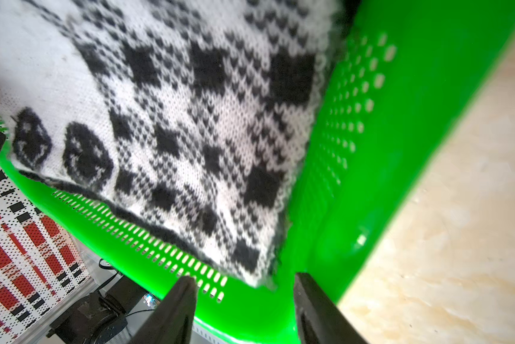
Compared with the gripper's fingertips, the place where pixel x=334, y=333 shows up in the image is lower.
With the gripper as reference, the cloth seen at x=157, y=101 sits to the left.
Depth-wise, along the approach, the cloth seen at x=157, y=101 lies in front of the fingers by 8.2 cm.
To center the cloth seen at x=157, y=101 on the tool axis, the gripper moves 5.7 cm to the left and 7.0 cm up.
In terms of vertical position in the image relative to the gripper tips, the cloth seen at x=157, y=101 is further up.
